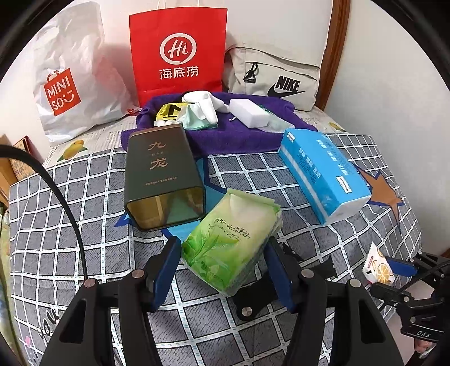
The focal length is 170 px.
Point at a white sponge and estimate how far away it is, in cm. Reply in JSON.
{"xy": [249, 113], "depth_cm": 30.5}
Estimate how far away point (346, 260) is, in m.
0.177
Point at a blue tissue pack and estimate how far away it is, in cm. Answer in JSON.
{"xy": [323, 174], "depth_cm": 19.3}
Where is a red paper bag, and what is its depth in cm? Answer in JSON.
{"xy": [180, 53], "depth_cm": 29.3}
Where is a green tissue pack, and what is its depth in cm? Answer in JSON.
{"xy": [231, 242], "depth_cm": 10.9}
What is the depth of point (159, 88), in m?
0.354
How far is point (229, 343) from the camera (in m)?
0.119
